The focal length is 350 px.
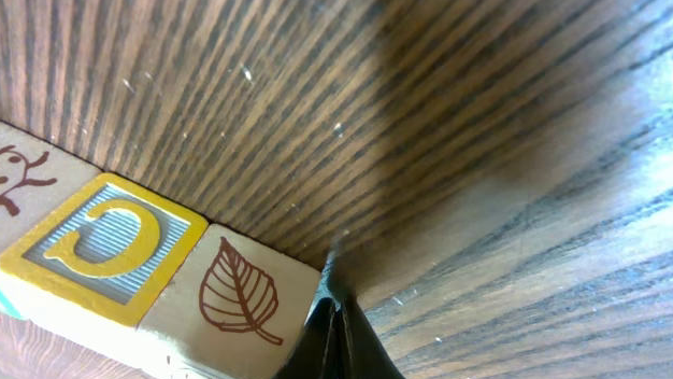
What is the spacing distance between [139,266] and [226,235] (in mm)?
20

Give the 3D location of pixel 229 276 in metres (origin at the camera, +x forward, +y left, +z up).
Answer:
(0.081, 0.025, -0.020)

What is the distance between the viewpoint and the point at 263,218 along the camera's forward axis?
0.082 m

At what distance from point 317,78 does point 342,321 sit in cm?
5.6

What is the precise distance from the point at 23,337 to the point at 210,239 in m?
0.302

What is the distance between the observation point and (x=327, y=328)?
0.074m

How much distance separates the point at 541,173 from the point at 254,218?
6.0 cm

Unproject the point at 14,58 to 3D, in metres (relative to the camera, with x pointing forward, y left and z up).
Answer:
(0.072, 0.067, 0.027)

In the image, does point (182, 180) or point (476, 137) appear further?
point (182, 180)

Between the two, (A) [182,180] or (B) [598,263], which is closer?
(B) [598,263]

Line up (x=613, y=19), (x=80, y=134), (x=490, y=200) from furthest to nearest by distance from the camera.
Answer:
(x=80, y=134) → (x=490, y=200) → (x=613, y=19)

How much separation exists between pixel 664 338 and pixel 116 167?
12.7cm

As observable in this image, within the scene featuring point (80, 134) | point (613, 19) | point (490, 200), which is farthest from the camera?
point (80, 134)

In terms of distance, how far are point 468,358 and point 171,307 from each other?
0.078 meters

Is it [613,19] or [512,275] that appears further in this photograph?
[512,275]

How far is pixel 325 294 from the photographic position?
0.095 metres

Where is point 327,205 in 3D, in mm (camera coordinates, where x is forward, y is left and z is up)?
(73, 2, -3)

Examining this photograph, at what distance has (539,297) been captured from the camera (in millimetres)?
72

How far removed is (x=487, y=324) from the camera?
8.4 cm

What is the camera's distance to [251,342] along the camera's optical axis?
0.242ft

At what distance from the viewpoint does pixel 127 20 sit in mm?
58

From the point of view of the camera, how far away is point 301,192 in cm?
7.3

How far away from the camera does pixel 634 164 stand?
49mm
